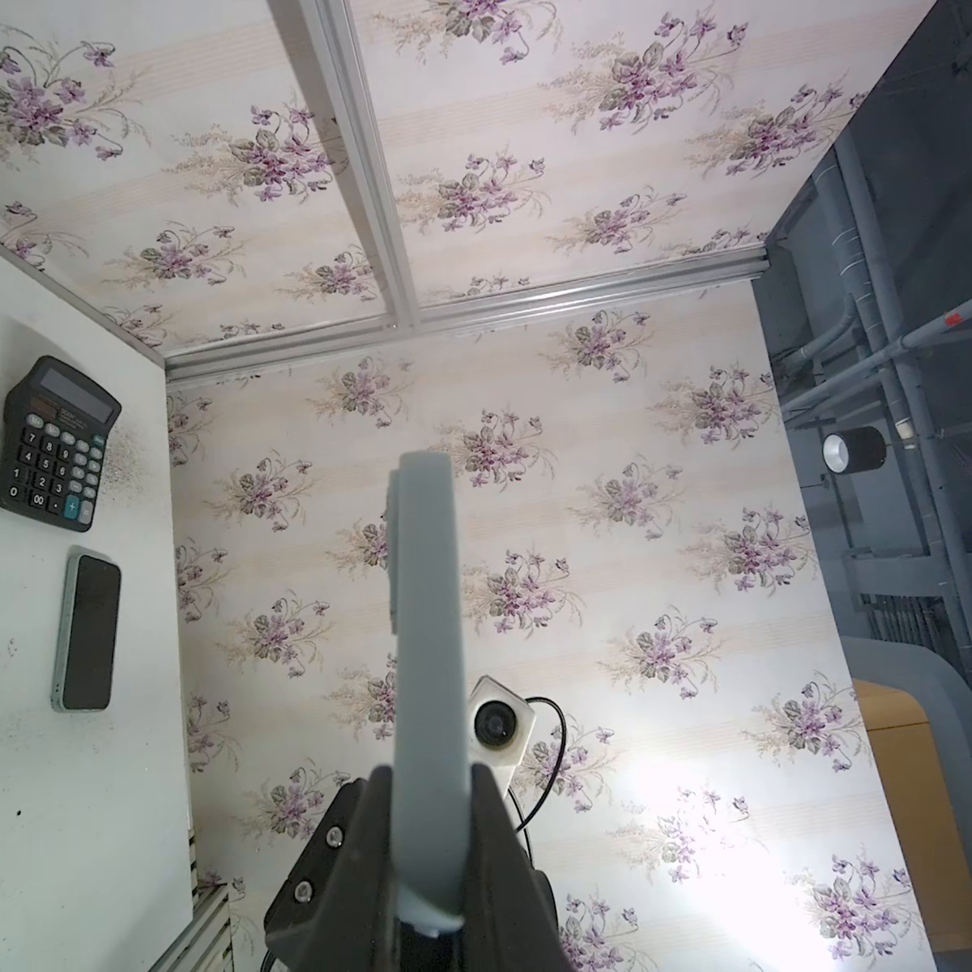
Q1. Which direction in the image, down or up, should the phone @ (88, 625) be moved toward the calculator?
A1. Up.

Q2. Is the calculator narrow enough to fit between fingers with a 4 centimetres opening? Yes or no?
A2. No.

Q3. Would the calculator have to shift to the right or to the left to be centred horizontally in the shot?
A3. Right.

